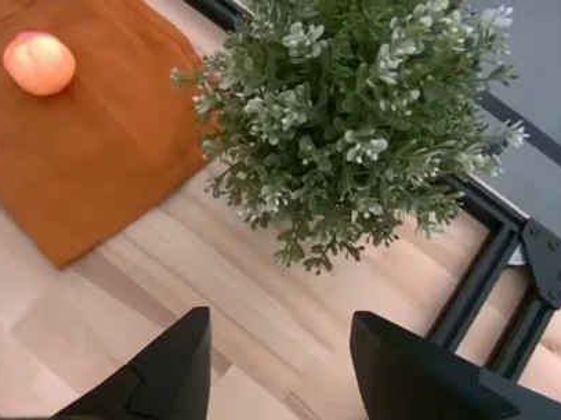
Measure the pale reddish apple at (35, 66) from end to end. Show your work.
Actual size ≈ 5.0 cm
Edge pixels: (18, 84), (60, 42)
Size in pixels = √((60 - 18)² + (84 - 42)²) = 59 px
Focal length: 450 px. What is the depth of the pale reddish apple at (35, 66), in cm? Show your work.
Depth = focal length · actual size / size in pixels = 450 · 5.0 / 59 = 38.1 cm
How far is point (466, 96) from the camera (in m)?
0.238
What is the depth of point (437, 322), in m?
0.386
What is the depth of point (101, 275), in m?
0.370
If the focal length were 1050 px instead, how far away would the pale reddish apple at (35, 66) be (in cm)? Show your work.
Depth = focal length · actual size / size in pixels = 1050 · 5.0 / 59 = 89.0 cm
